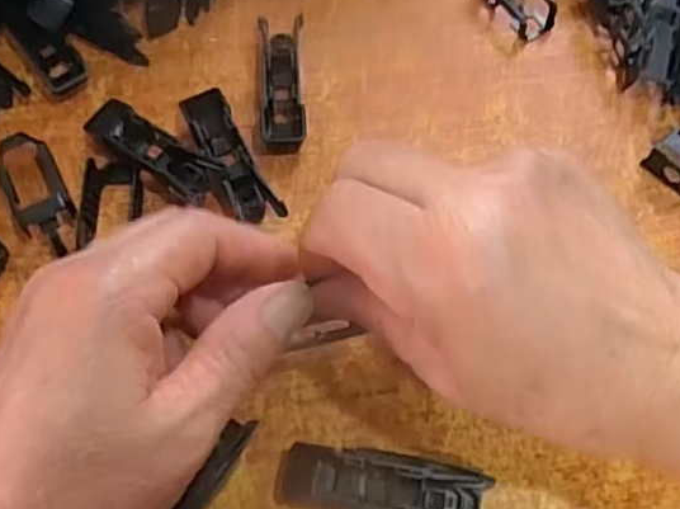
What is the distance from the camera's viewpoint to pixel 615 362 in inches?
8.06

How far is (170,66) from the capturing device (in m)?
0.35

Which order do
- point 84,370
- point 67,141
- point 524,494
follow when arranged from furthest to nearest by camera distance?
point 67,141 > point 524,494 > point 84,370

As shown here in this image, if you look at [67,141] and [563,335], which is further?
[67,141]

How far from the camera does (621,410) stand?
0.21m

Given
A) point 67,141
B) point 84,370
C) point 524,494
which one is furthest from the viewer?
point 67,141

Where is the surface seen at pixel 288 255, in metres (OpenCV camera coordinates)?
(-0.018, 0.000, 0.264)

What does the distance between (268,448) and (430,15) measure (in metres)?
0.21

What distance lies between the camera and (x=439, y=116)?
33.3 cm

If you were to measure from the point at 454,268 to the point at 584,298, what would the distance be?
36 mm

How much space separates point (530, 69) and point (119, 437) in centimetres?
24.0

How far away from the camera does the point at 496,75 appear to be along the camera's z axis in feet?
1.13

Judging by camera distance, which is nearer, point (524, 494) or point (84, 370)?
point (84, 370)

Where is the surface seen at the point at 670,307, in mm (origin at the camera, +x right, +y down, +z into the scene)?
(90, 15, 214)

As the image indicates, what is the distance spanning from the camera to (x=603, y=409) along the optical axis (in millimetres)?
206

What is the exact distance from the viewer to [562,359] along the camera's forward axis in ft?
0.67

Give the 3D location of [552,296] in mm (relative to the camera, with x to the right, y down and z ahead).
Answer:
(54, 11, 200)

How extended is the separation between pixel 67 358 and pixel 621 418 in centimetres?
14.7

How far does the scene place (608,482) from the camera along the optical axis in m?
0.27

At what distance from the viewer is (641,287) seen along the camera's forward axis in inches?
8.41

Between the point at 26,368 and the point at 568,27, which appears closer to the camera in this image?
the point at 26,368

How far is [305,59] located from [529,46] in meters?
0.10
